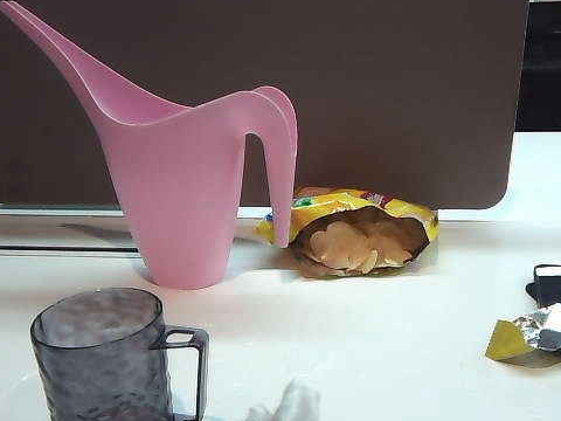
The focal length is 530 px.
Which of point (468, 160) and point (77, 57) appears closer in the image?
point (77, 57)

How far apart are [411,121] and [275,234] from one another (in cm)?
27.5

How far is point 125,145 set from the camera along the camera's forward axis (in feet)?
1.743

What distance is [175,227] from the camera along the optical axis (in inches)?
21.94

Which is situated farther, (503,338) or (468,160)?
(468,160)

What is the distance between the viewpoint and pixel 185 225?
556 mm

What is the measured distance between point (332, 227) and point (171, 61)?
0.317 m

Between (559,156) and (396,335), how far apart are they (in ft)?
2.903

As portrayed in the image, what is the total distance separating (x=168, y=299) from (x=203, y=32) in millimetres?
357

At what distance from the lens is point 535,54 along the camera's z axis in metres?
3.198

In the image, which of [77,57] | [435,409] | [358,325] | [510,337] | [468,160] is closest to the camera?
[435,409]

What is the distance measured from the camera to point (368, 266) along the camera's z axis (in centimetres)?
60.3

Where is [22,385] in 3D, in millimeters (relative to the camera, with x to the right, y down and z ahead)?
(-206, 140, 439)

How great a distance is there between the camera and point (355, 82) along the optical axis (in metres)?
0.702

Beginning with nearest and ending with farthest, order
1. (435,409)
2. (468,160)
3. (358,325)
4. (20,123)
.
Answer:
(435,409) < (358,325) < (468,160) < (20,123)

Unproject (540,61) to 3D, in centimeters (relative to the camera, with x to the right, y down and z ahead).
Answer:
(159.5, -91.5, 321.0)

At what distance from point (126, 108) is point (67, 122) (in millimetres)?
234

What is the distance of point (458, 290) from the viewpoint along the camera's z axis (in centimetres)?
56.0

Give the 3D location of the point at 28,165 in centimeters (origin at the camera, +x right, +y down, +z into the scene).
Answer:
(-37.5, -6.7, 82.7)

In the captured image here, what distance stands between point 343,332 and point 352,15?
0.406 meters

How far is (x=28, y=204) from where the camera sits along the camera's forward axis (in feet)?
2.791

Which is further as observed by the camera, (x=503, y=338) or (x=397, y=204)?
(x=397, y=204)

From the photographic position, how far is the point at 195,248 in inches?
22.38
